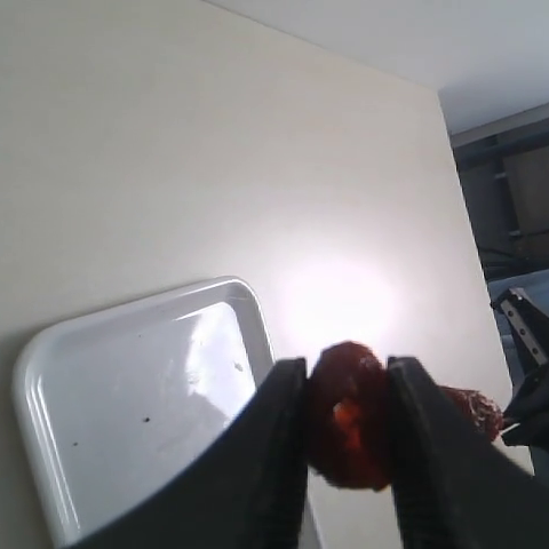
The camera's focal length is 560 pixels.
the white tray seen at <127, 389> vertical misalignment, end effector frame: 12 centimeters down.
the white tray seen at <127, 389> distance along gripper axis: 18 centimeters.
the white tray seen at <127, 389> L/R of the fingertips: Left.
